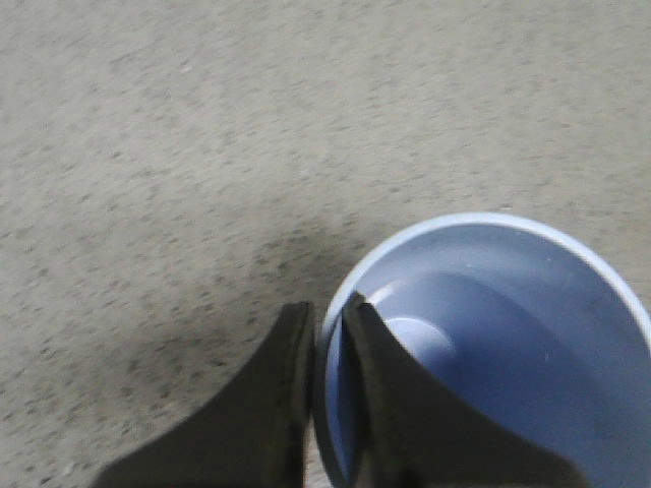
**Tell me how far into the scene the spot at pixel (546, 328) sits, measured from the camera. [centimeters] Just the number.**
15

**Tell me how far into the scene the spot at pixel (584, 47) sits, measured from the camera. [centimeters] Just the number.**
32

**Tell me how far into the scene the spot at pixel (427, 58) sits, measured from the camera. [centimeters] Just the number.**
30

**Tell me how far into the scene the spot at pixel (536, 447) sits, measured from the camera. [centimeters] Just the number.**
6

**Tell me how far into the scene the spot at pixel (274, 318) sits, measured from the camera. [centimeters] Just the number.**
23

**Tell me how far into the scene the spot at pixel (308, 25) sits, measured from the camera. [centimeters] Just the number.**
29

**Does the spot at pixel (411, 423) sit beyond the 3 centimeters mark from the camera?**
Yes.

